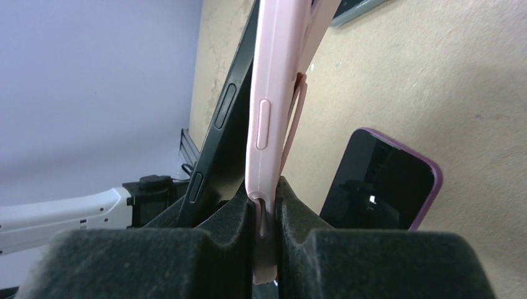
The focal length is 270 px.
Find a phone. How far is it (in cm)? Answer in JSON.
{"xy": [386, 183], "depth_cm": 17.7}
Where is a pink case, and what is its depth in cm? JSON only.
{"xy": [293, 22], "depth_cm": 7.5}
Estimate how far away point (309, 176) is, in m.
0.261
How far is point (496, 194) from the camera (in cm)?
13.1
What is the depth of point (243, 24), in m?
0.409
